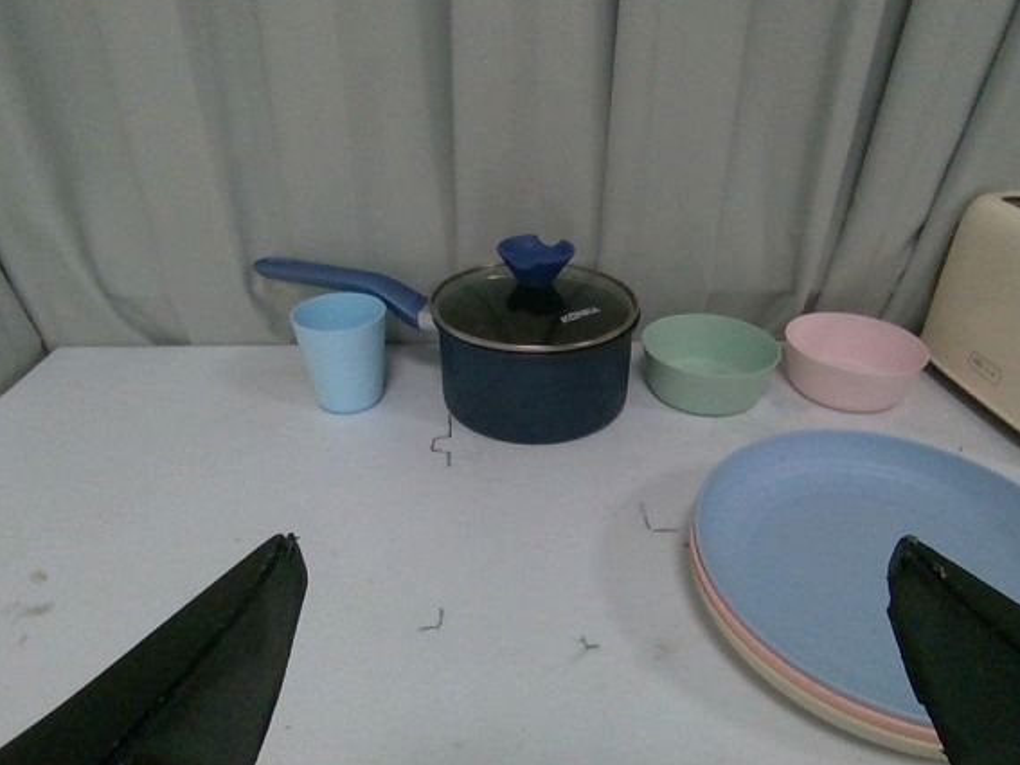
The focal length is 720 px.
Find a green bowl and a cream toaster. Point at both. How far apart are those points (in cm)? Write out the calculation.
Green bowl: at (698, 351), depth ~ 67.1 cm
Cream toaster: at (1006, 335), depth ~ 57.7 cm
Offset across the image ~ 22.7 cm
Depth offset = 67.1 - 57.7 = 9.4 cm
Total distance = sqrt(offset across the image**2 + depth offset**2) = sqrt(22.7**2 + 9.4**2) = 24.6 cm
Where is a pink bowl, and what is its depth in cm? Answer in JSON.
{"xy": [850, 348], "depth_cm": 67.4}
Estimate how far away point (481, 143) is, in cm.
57.8
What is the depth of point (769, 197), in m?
0.632
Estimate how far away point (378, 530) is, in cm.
48.3
